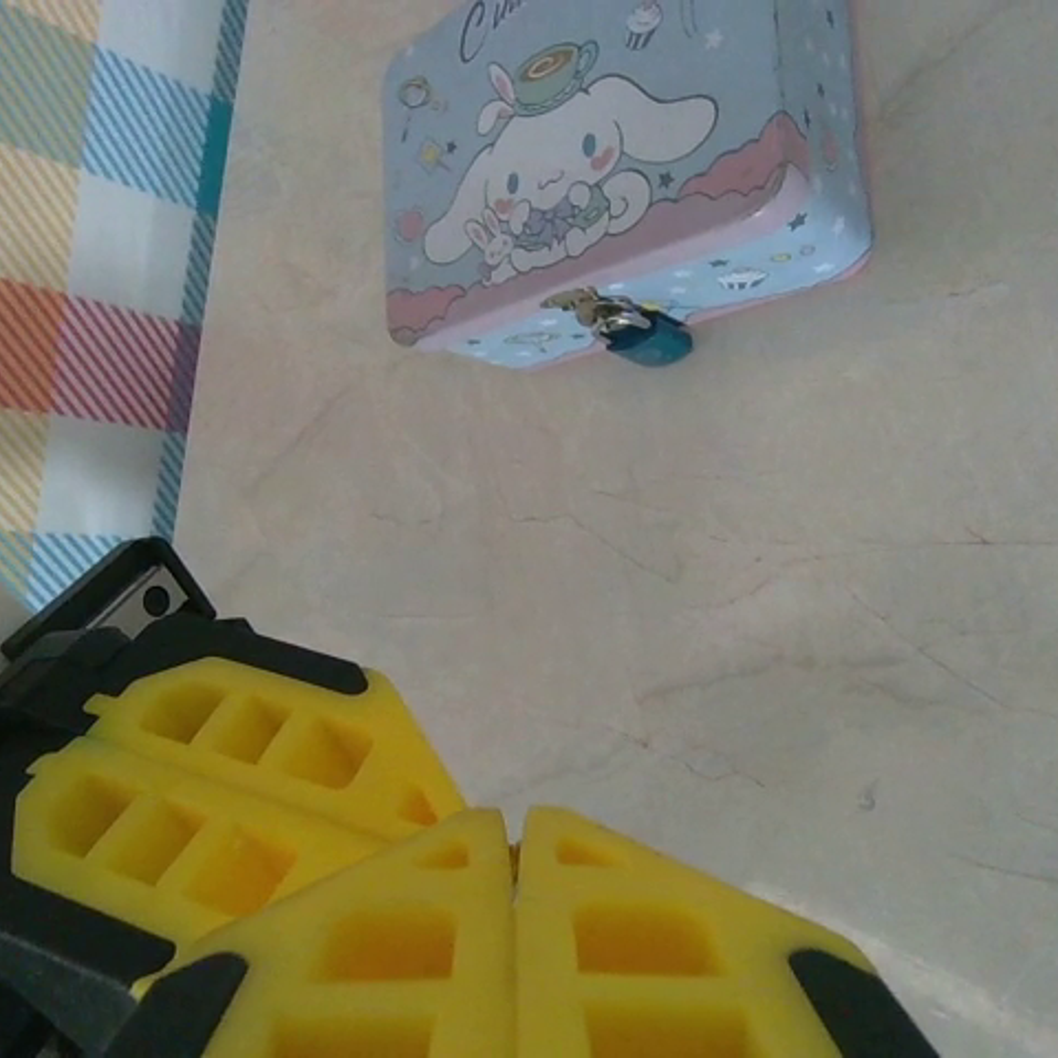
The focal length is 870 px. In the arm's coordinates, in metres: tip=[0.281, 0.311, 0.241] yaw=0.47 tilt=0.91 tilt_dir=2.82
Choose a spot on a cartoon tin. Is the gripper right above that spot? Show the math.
Cartoon tin: at (620, 155)
Spot straight below the gripper: (1020, 720)
Gap right in the image ≈ -0.082 m
Gap up in the image ≈ 0.182 m
Image right, in the arm's axes = (cos(yaw), sin(yaw)) = (cos(0.47), sin(0.47)) = (0.892, 0.453)
Image up, in the arm's axes = (-sin(yaw), cos(yaw)) = (-0.453, 0.892)
Move = gap right · image right + gap up · image up = -0.082 · (0.892, 0.453) + 0.182 · (-0.453, 0.892) = (-0.156, 0.125) m
New position = tip + move = (0.281, 0.311) + (-0.156, 0.125) = (0.125, 0.436) m
Distance to move = √((-0.156)² + 0.125²) = 0.200 m
Lined up (within 0.02 m)? 0.200 ≥ 0.02, so no
